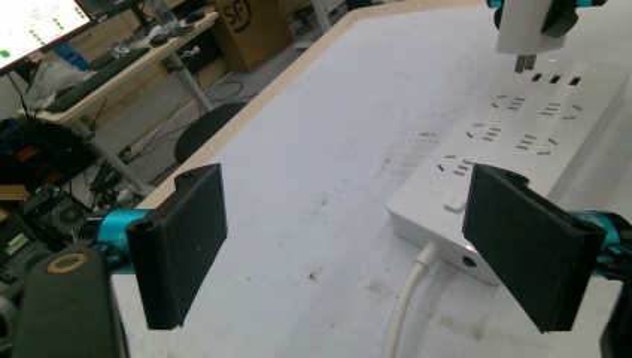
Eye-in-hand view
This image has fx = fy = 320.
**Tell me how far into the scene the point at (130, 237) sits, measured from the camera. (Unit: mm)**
Around 67 mm.

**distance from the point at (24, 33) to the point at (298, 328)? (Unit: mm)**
Around 1606 mm.

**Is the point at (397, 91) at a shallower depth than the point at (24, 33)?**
Yes.

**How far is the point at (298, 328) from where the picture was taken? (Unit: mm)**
Around 229 mm.

